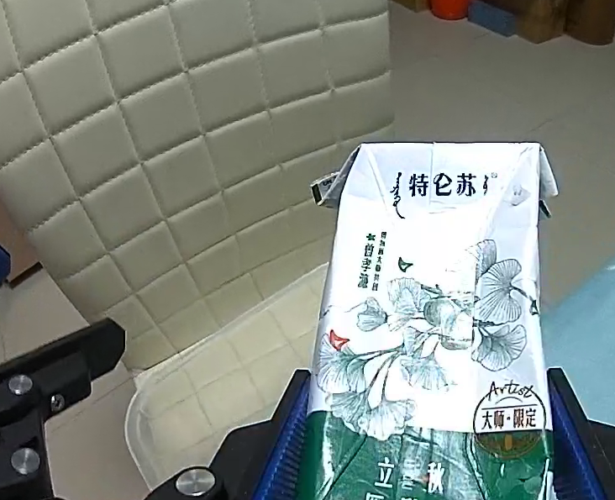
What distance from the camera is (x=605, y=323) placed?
21.6 centimetres

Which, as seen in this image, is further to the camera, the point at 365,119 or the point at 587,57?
the point at 587,57

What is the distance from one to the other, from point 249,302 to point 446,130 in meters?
1.122

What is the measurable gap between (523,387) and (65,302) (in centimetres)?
143.7

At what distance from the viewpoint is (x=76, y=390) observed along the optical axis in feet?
0.440

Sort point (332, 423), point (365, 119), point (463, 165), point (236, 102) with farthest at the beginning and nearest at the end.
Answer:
1. point (365, 119)
2. point (236, 102)
3. point (463, 165)
4. point (332, 423)

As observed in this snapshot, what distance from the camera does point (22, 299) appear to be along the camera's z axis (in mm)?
1362

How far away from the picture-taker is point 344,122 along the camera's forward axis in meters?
0.509

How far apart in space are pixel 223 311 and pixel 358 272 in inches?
20.15

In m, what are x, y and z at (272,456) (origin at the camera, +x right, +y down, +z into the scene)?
(-0.007, 0.035, 0.085)

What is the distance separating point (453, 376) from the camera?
0.097 metres

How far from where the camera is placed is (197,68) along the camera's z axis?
41.7cm

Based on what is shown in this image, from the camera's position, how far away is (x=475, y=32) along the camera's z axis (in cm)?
195.3

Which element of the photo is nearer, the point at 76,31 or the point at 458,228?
the point at 458,228

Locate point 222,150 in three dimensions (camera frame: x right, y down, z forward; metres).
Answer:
(-0.082, -0.091, 0.477)

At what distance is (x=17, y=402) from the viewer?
11.0cm

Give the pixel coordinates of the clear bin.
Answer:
(151, 428)

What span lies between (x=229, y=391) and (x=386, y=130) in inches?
13.18
